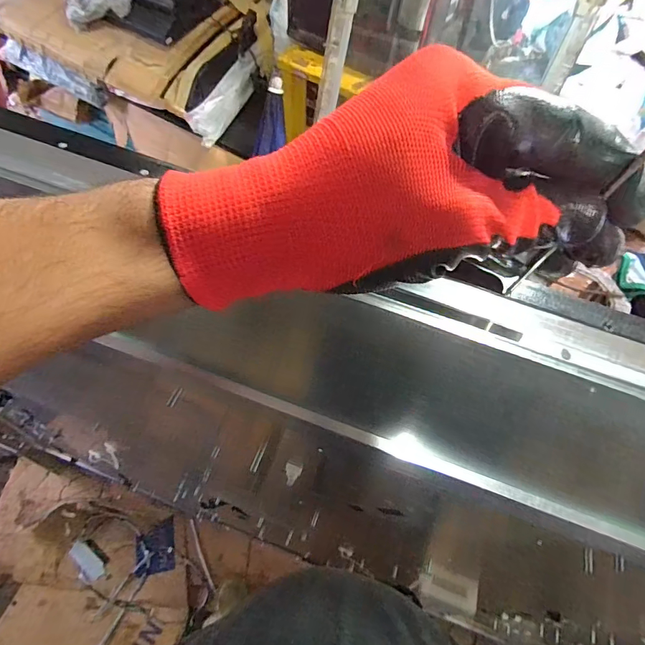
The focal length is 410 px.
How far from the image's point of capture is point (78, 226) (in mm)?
136

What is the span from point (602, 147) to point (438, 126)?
0.188 feet

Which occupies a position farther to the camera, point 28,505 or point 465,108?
point 28,505

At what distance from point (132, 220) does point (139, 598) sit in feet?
4.733

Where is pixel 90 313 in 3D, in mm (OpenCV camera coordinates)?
(-81, -3, 144)

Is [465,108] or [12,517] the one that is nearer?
[465,108]

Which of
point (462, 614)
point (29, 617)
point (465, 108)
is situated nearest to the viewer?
point (465, 108)

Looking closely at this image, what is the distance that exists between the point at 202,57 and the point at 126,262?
4.174 feet

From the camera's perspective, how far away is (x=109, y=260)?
140mm

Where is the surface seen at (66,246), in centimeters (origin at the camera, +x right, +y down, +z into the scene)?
(-8.4, -2.5, 13.7)

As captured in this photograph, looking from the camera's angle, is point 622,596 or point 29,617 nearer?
point 29,617

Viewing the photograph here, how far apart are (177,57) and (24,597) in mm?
1582

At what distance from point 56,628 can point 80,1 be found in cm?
177.8

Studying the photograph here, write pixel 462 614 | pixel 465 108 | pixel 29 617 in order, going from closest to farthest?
pixel 465 108
pixel 29 617
pixel 462 614

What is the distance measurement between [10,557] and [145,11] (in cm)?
161.2

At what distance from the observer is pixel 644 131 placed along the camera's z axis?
2040 mm

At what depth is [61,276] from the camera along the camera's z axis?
0.453 ft

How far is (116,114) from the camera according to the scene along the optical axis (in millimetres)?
1300

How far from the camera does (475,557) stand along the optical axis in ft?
4.369

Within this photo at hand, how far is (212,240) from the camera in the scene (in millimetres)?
141

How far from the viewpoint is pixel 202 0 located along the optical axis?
1.177m

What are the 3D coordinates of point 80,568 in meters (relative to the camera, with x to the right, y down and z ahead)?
(-0.712, 0.723, 1.218)

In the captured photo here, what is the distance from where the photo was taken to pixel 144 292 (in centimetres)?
14.8
